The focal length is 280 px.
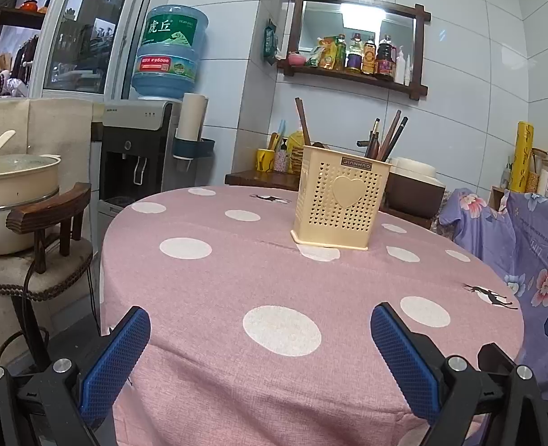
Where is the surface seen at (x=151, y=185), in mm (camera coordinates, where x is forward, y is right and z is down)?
(901, -431, -133)

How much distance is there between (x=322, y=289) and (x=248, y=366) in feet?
0.500

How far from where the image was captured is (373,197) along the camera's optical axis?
42.8 cm

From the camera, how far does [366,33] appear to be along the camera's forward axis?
114.2 centimetres

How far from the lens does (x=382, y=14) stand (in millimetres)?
1083

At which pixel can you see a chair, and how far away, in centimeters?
[35, 250], 35.4 centimeters

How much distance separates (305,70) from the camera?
4.064 feet

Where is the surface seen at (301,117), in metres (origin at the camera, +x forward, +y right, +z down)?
(0.448, 0.048, -0.180)

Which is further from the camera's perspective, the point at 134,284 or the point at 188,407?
the point at 134,284

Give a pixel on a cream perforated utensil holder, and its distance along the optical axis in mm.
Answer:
(339, 200), 423 mm

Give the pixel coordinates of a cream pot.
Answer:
(8, 191)

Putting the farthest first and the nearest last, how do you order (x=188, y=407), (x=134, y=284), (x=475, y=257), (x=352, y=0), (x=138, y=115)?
(x=352, y=0) > (x=138, y=115) > (x=475, y=257) > (x=134, y=284) > (x=188, y=407)

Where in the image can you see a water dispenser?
[143, 150]

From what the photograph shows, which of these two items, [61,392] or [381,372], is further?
[381,372]

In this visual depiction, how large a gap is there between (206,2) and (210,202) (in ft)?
3.369

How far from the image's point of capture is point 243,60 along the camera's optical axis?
38.27 inches

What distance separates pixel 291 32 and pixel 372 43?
0.428m

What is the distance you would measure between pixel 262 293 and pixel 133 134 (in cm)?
84.9

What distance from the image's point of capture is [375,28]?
1.124 metres

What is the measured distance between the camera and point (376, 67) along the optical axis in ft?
3.613

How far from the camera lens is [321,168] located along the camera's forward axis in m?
0.404

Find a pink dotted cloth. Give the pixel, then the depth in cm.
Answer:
(282, 286), 30.3 cm
